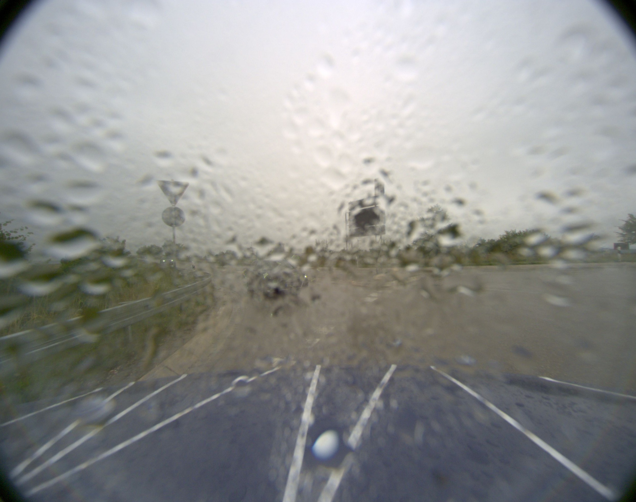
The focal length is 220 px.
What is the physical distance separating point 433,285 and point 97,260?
3431 centimetres

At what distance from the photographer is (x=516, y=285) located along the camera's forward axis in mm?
8618

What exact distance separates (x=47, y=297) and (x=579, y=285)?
57.8 feet

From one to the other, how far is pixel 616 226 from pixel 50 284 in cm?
4337

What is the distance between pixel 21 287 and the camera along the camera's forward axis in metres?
5.45

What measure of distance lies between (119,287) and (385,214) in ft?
41.7

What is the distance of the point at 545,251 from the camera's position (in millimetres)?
24031

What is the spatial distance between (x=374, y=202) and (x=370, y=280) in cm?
429

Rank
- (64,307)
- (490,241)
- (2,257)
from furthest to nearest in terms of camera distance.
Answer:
(490,241) > (64,307) > (2,257)

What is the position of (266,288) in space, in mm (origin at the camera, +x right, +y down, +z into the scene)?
(-1937, 1281, 8182)

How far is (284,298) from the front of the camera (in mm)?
8459

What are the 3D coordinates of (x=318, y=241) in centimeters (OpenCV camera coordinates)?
(-17, -182, 3419)

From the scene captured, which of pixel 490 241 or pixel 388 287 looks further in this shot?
pixel 490 241

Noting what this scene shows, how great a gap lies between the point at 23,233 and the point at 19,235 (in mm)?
88

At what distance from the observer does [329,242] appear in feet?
114

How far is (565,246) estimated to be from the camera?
2381 cm

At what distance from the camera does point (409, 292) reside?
28.7 feet

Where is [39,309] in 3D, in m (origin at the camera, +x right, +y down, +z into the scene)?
(-7.88, 1.58, 6.28)

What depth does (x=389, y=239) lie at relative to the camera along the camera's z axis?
1208 inches

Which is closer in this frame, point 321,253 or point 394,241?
point 394,241

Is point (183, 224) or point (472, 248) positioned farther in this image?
point (472, 248)

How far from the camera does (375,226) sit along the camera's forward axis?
1146 centimetres

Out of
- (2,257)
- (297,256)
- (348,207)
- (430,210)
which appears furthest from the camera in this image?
(297,256)
